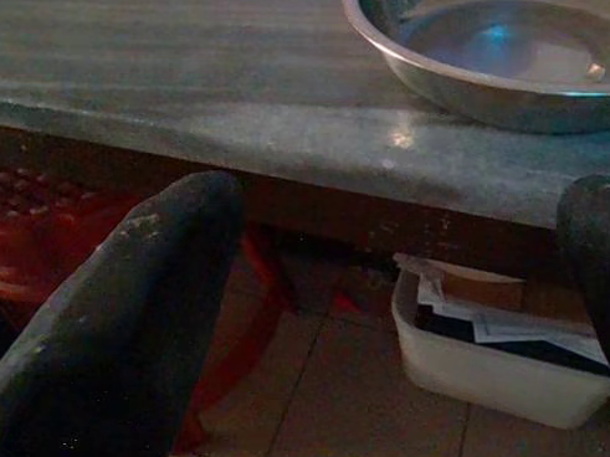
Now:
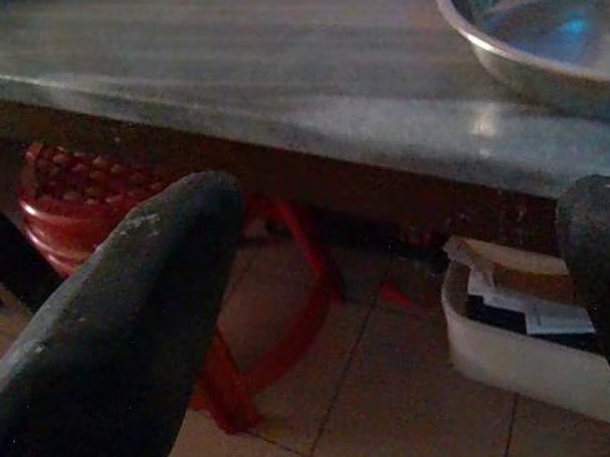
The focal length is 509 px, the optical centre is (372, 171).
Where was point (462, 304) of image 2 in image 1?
[412, 314]
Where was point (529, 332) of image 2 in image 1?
[478, 340]
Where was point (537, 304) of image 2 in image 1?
[484, 313]
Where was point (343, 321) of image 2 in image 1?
[295, 331]
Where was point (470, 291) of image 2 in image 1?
[419, 300]
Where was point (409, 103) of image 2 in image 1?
[314, 111]
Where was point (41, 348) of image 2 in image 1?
on the gripper
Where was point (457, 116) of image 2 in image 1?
[362, 125]
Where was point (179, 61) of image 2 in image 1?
[76, 64]
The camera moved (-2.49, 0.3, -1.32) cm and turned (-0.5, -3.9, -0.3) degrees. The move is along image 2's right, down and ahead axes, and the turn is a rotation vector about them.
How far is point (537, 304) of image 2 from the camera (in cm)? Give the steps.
Same point in image 1: (484, 313)
Lens distortion: small
With the camera's turn undone = (484, 313) rotated by (0.5, 3.9, 0.3) degrees = (520, 311)
Shift in x = 520 - 537 = -17 px
Pixels from centre = 520 - 372 = 148 px
Depth = (focal length * move right - pixels from centre * move ahead) / shift = (509 * (-2.49) - 148 * (-1.32)) / (-17) = (-1267.41 - (-195.36)) / (-17) = -1072.05 / (-17) = 63.1 cm
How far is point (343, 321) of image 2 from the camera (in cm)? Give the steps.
Same point in image 1: (295, 331)
Lens distortion: small
With the camera's turn undone = (295, 331) rotated by (0.5, 3.9, 0.3) degrees = (329, 325)
Shift in x = 329 - 343 = -14 px
Pixels from centre = 329 - 372 = -43 px
Depth = (focal length * move right - pixels from centre * move ahead) / shift = (509 * (-2.49) - (-43) * (-1.32)) / (-14) = (-1267.41 - 56.76) / (-14) = -1324.17 / (-14) = 94.6 cm
